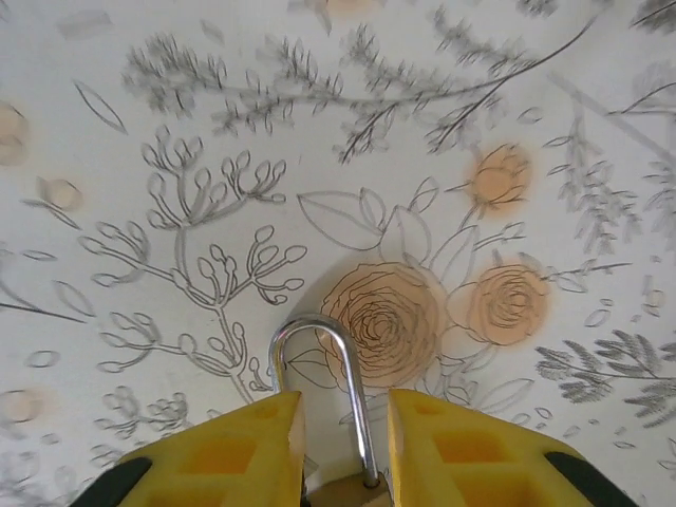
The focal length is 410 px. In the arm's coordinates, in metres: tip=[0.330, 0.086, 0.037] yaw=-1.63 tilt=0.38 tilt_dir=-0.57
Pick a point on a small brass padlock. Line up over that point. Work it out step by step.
Small brass padlock: at (364, 488)
Where the gripper would land: (327, 367)
Error right in the image: about 0.010 m
Error up in the image: about -0.037 m
Image right, in the arm's axes = (cos(yaw), sin(yaw)) = (cos(-1.63), sin(-1.63)) = (-0.059, -0.998)
Image up, in the arm's axes = (-sin(yaw), cos(yaw)) = (0.998, -0.059)
Move = error right * image right + error up * image up = 0.010 * (-0.059, -0.998) + (-0.037) * (0.998, -0.059) = (-0.038, -0.008) m
Target = tip + move = (0.330, 0.086) + (-0.038, -0.008) = (0.292, 0.078) m
Length of the move = sqrt((-0.038)^2 + (-0.008)^2) = 0.039 m
Lined up before moving (within 0.02 m)? 0.039 >= 0.02, so no
